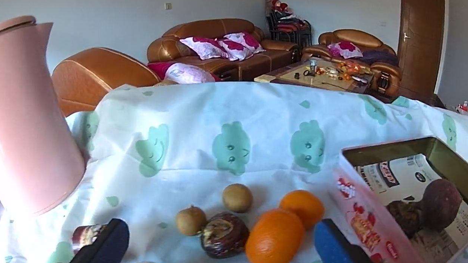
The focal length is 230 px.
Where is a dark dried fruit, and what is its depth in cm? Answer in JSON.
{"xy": [223, 237], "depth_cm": 15.9}
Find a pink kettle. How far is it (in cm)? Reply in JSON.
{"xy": [29, 156], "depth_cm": 18.4}
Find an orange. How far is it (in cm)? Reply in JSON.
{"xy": [276, 237], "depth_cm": 13.9}
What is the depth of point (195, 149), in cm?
27.0
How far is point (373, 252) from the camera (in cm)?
14.3
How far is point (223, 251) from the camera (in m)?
0.157
